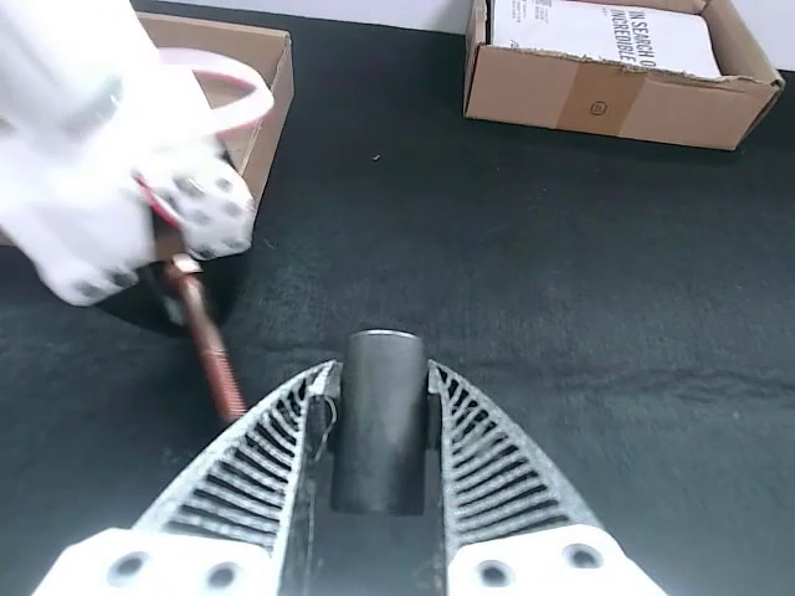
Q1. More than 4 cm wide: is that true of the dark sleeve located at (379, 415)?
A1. nope

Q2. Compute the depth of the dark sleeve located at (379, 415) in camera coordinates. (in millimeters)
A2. about 121 mm

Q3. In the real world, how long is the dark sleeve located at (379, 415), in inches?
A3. about 1.5 in

